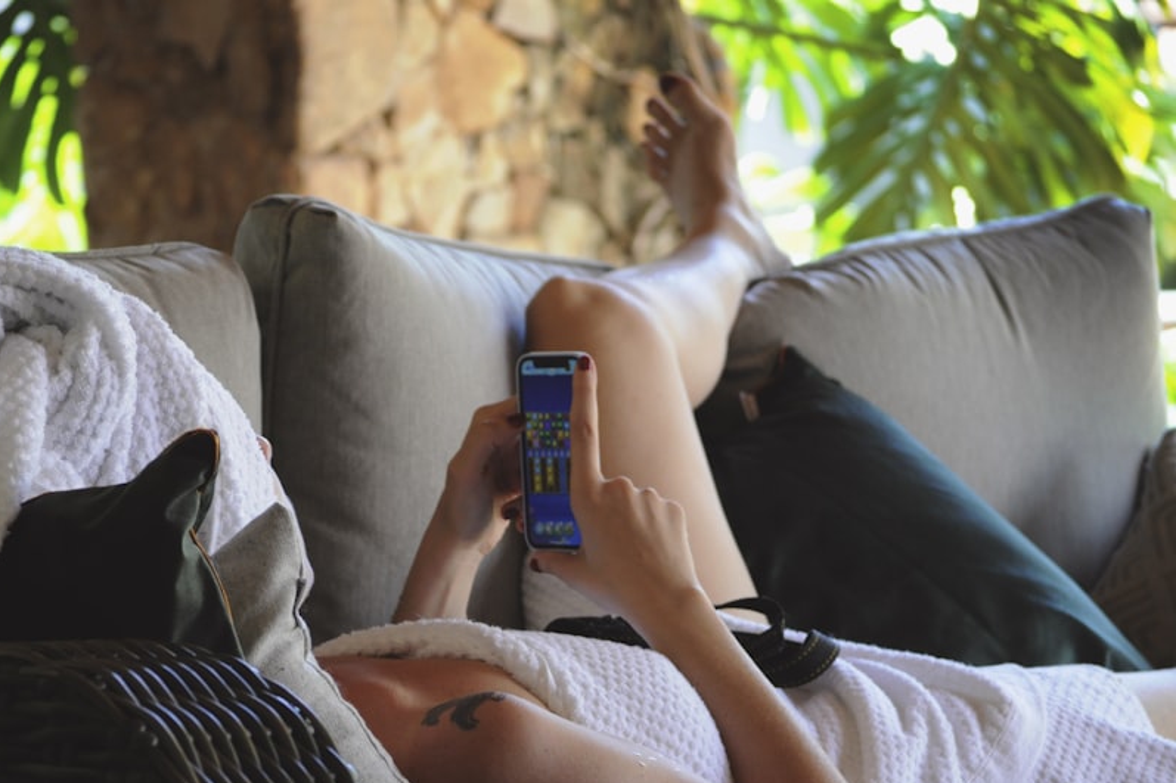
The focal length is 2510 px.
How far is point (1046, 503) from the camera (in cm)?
248.2
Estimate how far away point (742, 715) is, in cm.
170.4
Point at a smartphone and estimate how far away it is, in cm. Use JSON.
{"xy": [548, 449], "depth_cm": 183.2}
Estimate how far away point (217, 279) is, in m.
2.00
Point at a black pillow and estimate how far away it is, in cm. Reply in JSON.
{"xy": [890, 536], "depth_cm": 217.2}
